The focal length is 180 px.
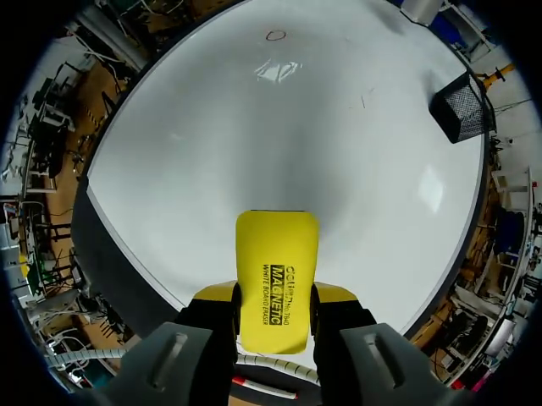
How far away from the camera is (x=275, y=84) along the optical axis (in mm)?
172

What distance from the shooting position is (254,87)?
0.566 feet

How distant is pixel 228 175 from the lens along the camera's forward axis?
0.175 metres

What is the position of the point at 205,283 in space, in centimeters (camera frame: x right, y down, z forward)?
(-7.9, 8.7, 17.8)

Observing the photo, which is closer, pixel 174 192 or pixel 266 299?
pixel 266 299

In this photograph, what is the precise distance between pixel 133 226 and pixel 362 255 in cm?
28.3

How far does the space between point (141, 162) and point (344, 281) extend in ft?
0.932

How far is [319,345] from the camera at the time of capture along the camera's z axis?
0.060 metres

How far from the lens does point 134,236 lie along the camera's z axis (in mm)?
181

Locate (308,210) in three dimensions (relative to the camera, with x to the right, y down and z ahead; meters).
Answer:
(0.033, 0.003, 0.173)

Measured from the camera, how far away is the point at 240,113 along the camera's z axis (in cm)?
17.4

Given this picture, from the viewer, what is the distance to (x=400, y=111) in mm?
166

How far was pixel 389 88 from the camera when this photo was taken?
165 millimetres

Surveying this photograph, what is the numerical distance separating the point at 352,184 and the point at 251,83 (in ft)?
0.535

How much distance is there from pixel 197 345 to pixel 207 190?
15.4 centimetres

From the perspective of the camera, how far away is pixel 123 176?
18.1cm

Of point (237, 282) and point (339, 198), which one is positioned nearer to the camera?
point (237, 282)

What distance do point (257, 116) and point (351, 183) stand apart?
121 mm

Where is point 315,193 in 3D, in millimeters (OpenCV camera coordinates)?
(39, -14, 172)

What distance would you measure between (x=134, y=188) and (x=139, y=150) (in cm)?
5.0

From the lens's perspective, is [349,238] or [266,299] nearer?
[266,299]
